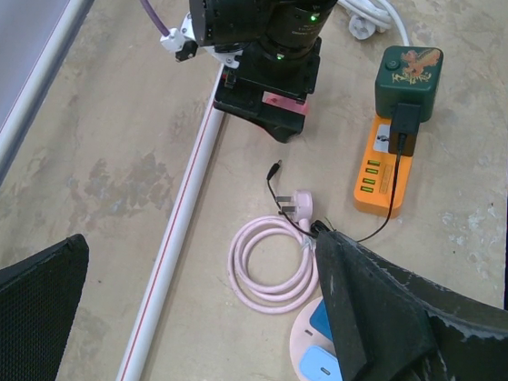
Right or left: which direction should I push the orange plastic power strip to widen its gap from the photo's centre line? Answer: right
To look directly at the orange plastic power strip, should a person facing the camera head-on turn right or left? Answer: left
With 12 o'clock as straight ahead, which is closer to the direction of the black plug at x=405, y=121 for a viewer at the camera looking where it looks: 3 o'clock or 9 o'clock? Answer: 3 o'clock
